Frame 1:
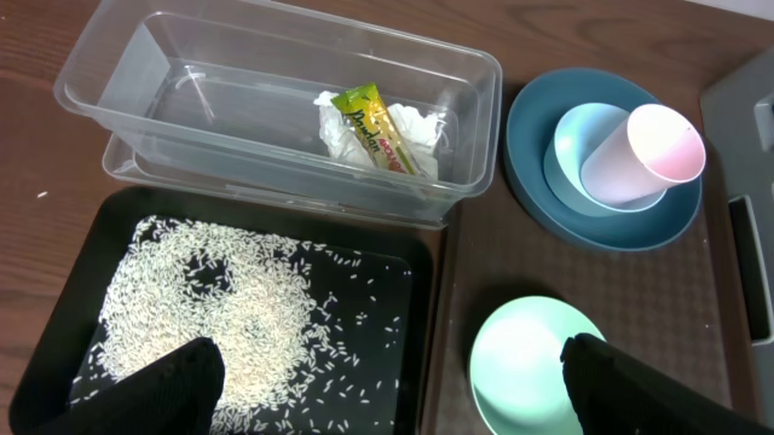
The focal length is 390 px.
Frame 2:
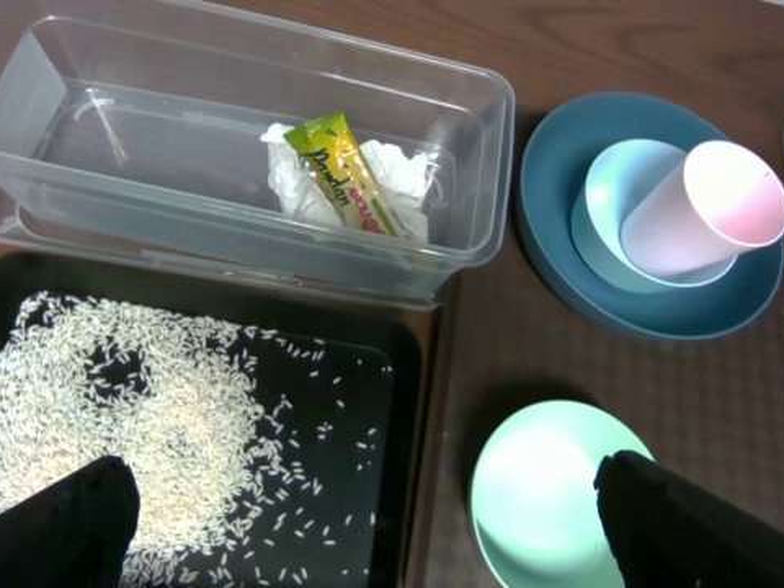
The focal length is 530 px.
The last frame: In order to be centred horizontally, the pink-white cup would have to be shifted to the left.
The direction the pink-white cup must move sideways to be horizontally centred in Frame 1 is left.
